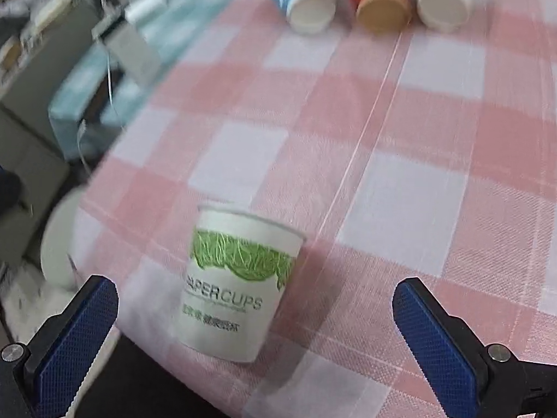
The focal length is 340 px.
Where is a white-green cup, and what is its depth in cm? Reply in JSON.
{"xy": [241, 260], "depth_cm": 18.0}
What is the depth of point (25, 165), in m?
0.947
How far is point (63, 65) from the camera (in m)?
0.929
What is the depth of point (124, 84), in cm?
67.7
